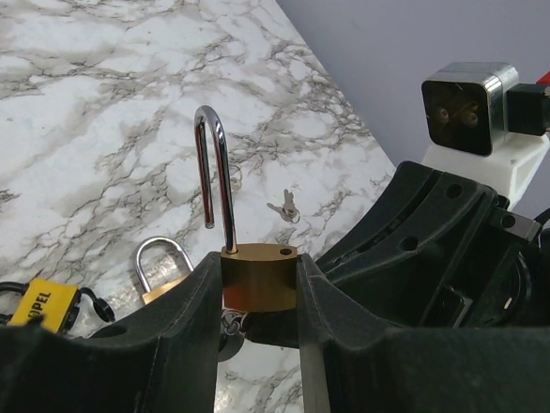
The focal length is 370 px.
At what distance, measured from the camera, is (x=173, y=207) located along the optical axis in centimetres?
40.7

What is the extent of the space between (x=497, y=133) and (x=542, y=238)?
0.255 feet

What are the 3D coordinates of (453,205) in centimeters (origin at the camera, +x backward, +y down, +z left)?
(-16.7, -0.1, -8.2)

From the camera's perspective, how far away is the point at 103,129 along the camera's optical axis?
0.404 meters

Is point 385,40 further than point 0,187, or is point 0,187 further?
point 385,40

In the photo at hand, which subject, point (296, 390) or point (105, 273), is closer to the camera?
point (296, 390)

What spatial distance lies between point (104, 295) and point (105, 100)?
22.3cm

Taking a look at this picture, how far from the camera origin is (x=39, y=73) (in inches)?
15.46

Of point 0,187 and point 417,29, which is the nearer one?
point 0,187

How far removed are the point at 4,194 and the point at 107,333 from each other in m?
0.329

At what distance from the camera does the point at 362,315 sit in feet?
0.277

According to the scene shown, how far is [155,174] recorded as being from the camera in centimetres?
41.4

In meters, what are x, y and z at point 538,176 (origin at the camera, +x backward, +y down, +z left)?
(-0.584, -0.047, -0.422)

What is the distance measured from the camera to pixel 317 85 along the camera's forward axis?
0.664 metres

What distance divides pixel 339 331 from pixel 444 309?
12.1 cm

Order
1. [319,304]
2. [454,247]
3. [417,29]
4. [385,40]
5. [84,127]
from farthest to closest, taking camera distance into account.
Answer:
[385,40]
[417,29]
[84,127]
[454,247]
[319,304]

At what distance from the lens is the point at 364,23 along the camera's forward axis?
2.178 ft

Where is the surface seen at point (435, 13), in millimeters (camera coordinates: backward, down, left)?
(-586, -306, -256)

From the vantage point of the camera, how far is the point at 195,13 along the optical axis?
57.2cm

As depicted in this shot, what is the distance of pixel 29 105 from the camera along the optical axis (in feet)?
1.220

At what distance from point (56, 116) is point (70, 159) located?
0.051m

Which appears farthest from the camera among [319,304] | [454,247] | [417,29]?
[417,29]

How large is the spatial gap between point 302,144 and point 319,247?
17.0 cm
